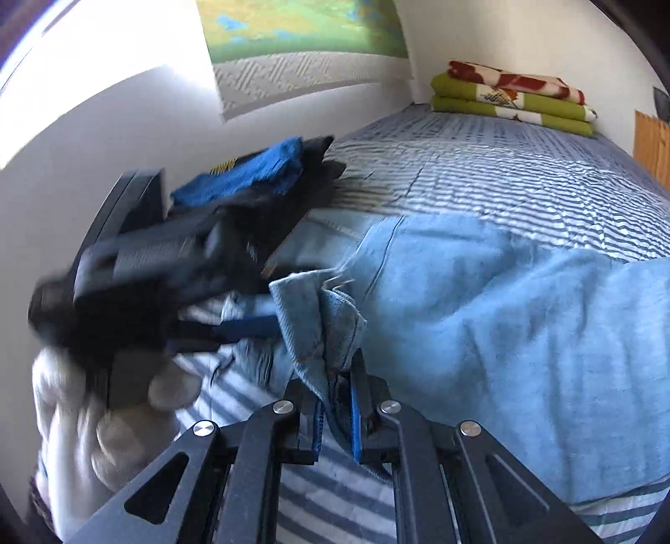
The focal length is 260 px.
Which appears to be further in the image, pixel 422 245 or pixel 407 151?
pixel 407 151

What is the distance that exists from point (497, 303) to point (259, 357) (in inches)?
8.00

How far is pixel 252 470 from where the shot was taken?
0.164 ft

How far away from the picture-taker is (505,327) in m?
0.17

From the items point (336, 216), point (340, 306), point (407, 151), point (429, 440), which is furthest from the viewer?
point (407, 151)

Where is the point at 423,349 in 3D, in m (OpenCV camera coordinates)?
(0.061, 0.042, 0.169)

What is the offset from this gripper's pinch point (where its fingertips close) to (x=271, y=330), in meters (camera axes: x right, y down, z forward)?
(-0.052, -0.003, 0.069)

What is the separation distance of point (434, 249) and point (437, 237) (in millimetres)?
17

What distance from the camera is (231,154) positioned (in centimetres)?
48.6

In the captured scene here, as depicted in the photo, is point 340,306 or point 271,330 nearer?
point 340,306

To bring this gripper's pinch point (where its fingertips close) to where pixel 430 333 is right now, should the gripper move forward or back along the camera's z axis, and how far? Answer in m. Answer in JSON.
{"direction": "forward", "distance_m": 0.046}

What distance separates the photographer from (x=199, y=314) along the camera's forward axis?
11.76 inches

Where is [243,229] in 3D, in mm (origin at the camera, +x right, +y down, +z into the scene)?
(-98, -62, 254)

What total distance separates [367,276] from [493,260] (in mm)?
116

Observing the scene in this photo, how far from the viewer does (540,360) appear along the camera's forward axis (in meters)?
0.14

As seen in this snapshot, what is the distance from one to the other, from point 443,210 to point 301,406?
34.0 cm

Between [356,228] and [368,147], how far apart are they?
52.9 centimetres

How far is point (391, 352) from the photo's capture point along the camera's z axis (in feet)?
0.56

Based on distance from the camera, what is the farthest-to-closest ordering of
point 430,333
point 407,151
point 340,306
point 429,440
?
point 407,151 → point 430,333 → point 340,306 → point 429,440

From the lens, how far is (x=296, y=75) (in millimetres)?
521

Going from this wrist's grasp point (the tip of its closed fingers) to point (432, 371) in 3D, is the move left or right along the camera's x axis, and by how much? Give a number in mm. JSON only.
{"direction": "right", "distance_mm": 63}

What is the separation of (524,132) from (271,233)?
0.99 m

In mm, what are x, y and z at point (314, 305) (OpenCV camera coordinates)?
(-9, 7, 110)

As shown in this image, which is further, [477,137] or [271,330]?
[477,137]

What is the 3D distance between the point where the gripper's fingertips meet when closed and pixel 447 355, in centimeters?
8.3

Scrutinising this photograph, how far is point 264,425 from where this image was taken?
69mm

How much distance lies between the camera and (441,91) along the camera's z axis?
0.93 m
